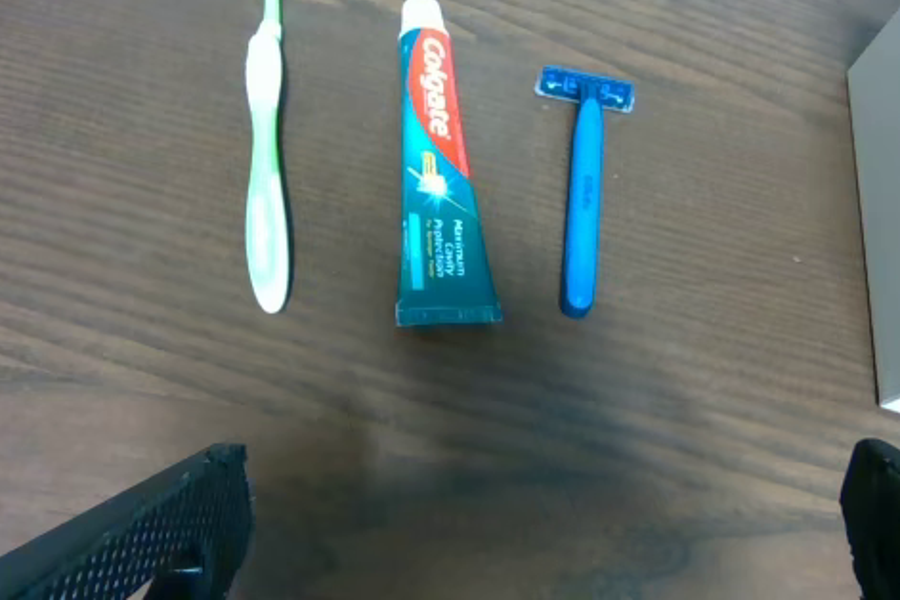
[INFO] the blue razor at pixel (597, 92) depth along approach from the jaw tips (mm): 201
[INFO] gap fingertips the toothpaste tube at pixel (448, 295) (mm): 114
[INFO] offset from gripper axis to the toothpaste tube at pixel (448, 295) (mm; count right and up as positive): (-28, -28)
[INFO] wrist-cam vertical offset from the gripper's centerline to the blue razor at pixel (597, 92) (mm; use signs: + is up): +18
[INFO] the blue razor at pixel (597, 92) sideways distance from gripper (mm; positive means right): +27
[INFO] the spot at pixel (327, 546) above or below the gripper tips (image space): below
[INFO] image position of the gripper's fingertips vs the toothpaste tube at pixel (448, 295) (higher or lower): lower
